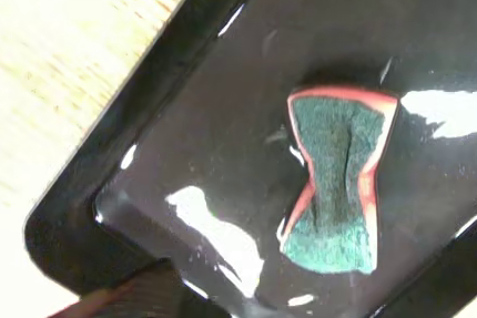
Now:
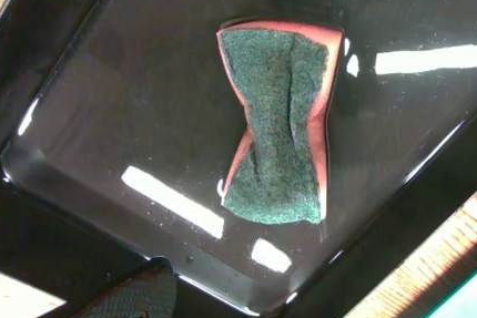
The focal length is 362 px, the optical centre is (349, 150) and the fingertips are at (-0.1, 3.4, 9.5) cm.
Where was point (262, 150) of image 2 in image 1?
[322, 204]
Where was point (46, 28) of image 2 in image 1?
[149, 93]
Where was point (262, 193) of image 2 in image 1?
[319, 243]
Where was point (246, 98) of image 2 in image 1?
[311, 156]
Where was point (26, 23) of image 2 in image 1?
[135, 93]
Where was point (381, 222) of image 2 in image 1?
[428, 275]
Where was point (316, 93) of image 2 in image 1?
[371, 153]
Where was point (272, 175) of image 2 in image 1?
[329, 227]
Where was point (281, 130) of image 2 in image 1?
[339, 186]
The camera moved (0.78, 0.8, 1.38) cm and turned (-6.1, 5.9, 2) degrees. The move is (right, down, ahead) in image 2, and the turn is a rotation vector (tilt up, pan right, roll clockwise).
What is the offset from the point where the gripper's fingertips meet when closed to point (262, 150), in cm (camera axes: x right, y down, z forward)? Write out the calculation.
In image 1: (322, 204)
Lens distortion: small
With the camera's turn undone = (322, 204) rotated by (6.1, -5.9, -2) degrees = (286, 167)
Shift in x = 286 - 262 = 24 px
Pixels from centre = 286 - 349 = -63 px
Depth = (focal length * move right - pixels from centre * move ahead) / shift = (362 * 0.78 - (-63) * 1.38) / 24 = (282.36 - (-86.94)) / 24 = 369.3 / 24 = 15.4 cm
Right of the camera = (x - centre x) * depth / focal length = (262 - 349) * 15.4 / 362 = -3.7 cm
Down from the camera = (y - centre y) * depth / focal length = (150 - 150) * 15.4 / 362 = 0.0 cm
Offset = (right, down, depth) - fingertips = (-3.7, 0.0, 15.4) - (-0.1, 3.4, 9.5) = (-3.6, -3.4, 5.9) cm
Would closing now pinch that exact spot? no
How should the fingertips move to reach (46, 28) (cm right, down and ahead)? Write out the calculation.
In image 1: (149, 93)
Lens distortion: small
With the camera's turn undone = (149, 93) rotated by (6.1, -5.9, -2) degrees = (89, 56)
Shift in x = 89 - 46 = 43 px
Pixels from centre = 89 - 349 = -260 px
Depth = (focal length * move right - pixels from centre * move ahead) / shift = (362 * 0.78 - (-260) * 1.38) / 43 = (282.36 - (-358.8)) / 43 = 641.16 / 43 = 14.9 cm
Right of the camera ~ -12.7 cm
Down from the camera ~ -5.1 cm
Offset = (right, down, depth) - fingertips = (-12.7, -5.1, 14.9) - (-0.1, 3.4, 9.5) = (-12.6, -8.5, 5.4) cm
Would closing now pinch that exact spot? no
